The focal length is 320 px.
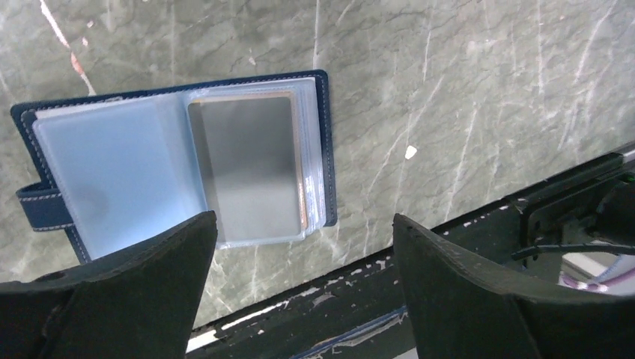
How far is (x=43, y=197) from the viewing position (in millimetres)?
150

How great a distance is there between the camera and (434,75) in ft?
0.715

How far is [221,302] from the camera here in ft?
0.770

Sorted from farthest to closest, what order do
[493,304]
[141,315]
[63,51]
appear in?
1. [63,51]
2. [141,315]
3. [493,304]

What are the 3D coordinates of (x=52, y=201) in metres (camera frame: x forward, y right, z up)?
(0.151, -0.125, -0.009)

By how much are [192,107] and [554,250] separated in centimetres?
33.9

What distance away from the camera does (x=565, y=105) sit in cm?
26.1

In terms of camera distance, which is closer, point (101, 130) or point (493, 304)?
point (493, 304)

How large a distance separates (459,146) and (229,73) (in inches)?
6.82

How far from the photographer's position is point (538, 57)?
9.32 inches

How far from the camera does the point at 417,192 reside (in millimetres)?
249

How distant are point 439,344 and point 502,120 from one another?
21.0cm

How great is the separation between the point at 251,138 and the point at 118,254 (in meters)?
0.098

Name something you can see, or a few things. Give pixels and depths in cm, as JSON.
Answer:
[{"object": "holder", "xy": [305, 217], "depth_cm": 20.2}]

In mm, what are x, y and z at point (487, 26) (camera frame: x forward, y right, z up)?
(216, 115, 105)

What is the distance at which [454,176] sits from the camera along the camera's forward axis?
25.4 cm

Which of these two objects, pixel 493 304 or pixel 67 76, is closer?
pixel 493 304

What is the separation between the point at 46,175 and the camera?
0.158 metres
